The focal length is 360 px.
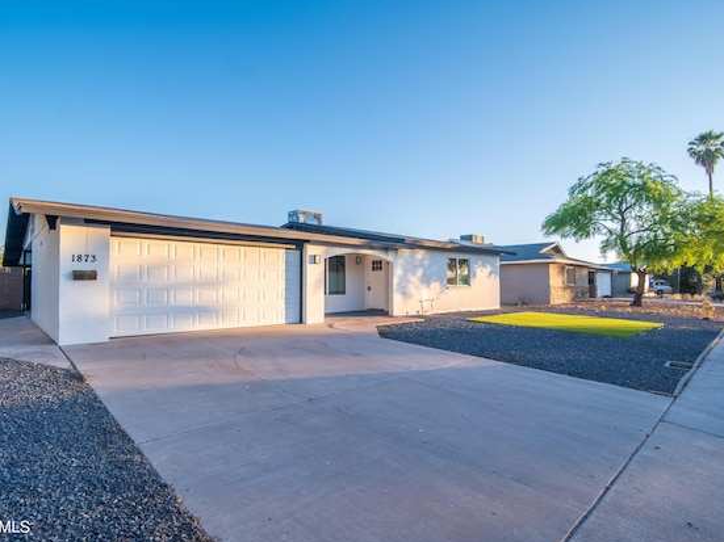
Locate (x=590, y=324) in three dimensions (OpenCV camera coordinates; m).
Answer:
(7.94, 1.89, 12.78)

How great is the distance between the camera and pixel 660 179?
19.2 metres

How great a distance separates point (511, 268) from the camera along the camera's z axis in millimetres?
22976

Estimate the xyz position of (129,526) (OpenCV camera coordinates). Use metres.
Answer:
(-1.37, 1.50, 2.09)

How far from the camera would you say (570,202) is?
20.9 meters

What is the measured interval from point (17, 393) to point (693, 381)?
9627 mm

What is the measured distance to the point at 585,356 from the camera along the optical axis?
7.51 meters

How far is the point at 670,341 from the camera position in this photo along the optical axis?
9390 millimetres

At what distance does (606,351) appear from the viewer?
319 inches

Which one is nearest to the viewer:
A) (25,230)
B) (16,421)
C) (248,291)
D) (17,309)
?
(16,421)

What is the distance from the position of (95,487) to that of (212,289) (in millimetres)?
7722

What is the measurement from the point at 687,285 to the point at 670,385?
36.1m

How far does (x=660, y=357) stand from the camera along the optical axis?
24.7 ft

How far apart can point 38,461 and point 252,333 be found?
21.6ft

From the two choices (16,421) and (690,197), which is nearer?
(16,421)

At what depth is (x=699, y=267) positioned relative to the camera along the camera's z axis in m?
21.2

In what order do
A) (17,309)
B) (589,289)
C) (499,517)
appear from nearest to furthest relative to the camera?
(499,517)
(17,309)
(589,289)

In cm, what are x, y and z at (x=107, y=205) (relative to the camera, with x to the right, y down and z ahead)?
(-731, -187, 1024)

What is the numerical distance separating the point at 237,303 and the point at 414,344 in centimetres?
517

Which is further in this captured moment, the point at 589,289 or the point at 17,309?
the point at 589,289

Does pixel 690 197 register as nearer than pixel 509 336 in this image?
No

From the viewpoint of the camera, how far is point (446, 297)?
1625 cm

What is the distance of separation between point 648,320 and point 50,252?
773 inches
